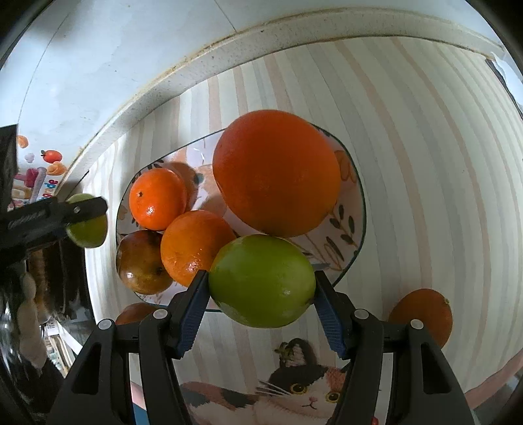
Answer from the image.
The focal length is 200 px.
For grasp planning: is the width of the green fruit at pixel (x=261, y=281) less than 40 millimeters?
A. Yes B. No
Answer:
B.
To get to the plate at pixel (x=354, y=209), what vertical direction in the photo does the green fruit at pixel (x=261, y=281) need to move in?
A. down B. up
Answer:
B.
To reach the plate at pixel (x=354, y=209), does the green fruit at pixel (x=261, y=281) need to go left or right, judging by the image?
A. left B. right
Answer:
B.
